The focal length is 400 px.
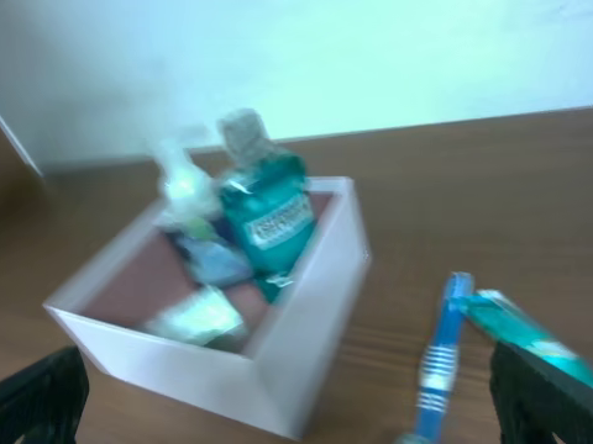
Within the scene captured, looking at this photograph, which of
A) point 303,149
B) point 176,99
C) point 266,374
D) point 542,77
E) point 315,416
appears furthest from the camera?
point 176,99

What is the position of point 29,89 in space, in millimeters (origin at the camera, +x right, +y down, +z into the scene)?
(-583, -290, 841)

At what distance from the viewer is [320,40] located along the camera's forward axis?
582 millimetres

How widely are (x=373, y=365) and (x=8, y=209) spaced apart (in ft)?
2.841

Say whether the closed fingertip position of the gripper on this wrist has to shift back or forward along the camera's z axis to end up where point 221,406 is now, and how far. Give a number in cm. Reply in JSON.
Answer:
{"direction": "forward", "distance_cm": 19.3}

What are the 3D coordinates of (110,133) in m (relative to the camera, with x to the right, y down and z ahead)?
(-0.400, -0.190, 0.841)

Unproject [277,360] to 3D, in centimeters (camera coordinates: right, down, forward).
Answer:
(-1.2, 8.6, 24.6)

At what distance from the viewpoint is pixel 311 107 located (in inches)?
25.78

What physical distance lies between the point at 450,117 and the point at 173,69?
466mm

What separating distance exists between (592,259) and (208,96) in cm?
60.0

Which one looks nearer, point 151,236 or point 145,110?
point 151,236

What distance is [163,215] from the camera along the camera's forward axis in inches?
14.53

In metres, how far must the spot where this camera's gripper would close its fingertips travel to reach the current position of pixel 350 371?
0.228

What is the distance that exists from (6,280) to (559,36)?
0.807 metres

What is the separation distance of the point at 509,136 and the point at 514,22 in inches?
5.37

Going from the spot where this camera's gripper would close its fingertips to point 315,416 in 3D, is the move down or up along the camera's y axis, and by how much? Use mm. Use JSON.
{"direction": "down", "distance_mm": 103}

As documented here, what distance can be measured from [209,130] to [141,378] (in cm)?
52.3

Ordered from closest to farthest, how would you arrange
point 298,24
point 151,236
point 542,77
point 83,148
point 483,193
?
point 151,236 → point 483,193 → point 542,77 → point 298,24 → point 83,148

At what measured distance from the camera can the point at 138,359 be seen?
293 mm

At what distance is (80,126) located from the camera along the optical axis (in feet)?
2.808

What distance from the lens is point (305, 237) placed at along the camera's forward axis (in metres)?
0.350

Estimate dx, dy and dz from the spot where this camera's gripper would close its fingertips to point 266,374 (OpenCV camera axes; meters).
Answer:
(-0.014, 0.055, 0.141)

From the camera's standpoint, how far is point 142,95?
0.750 m

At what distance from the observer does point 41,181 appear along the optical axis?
3.024 ft

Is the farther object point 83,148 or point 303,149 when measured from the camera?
point 83,148

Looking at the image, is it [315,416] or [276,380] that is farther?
[315,416]

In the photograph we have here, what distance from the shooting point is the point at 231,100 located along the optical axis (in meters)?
0.695
